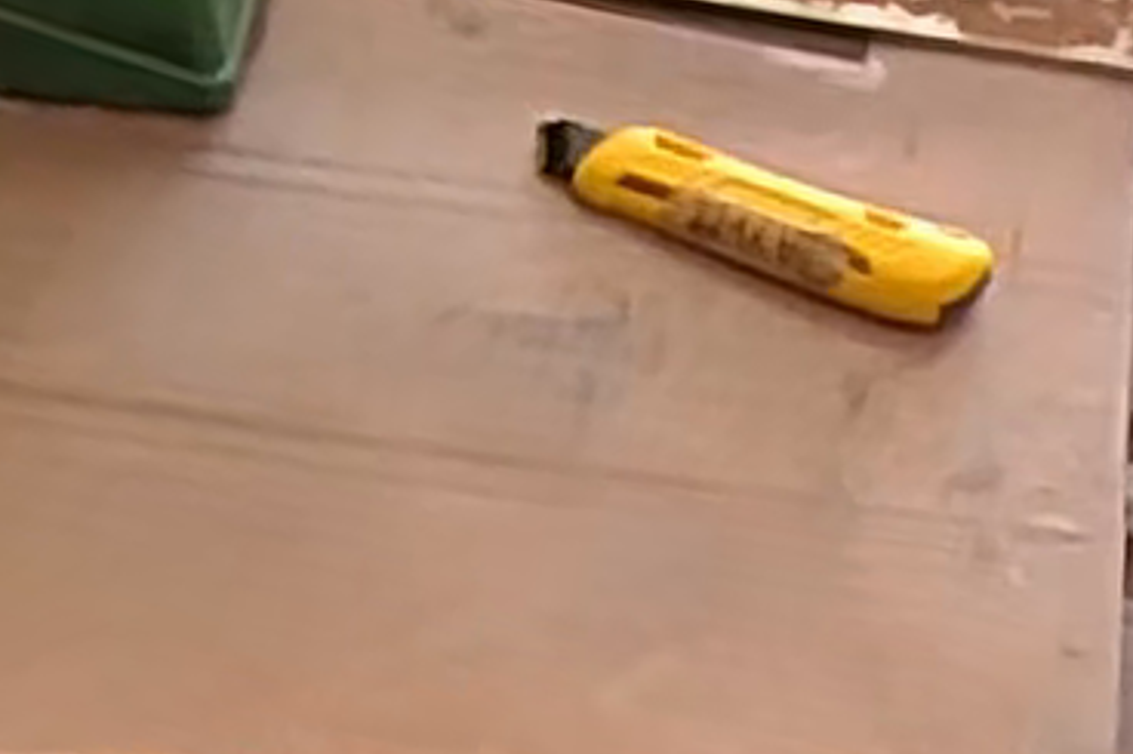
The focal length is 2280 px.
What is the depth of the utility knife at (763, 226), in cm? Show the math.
Edge pixels: (535, 147), (978, 299)
Physical span across the view: about 14.5 cm
Apparent span = sqrt((978 - 535)^2 + (299 - 147)^2) = 468 px
Depth = focal length * physical span / apparent span = 2280 * 14.5 / 468 = 70.6 cm
